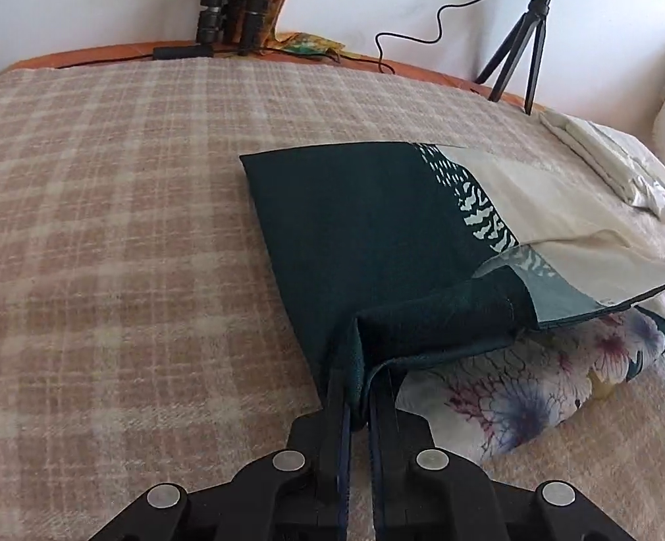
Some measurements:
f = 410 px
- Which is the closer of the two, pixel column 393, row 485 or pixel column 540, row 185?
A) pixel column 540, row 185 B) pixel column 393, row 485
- B)
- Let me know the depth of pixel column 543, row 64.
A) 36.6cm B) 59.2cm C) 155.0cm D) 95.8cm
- B)
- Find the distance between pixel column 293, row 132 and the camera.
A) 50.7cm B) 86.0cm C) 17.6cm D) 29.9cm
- D)
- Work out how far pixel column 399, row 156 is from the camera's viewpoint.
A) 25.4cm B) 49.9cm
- A)
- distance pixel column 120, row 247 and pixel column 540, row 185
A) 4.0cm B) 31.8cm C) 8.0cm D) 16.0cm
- B)
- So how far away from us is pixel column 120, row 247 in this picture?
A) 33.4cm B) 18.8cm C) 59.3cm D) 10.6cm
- B)
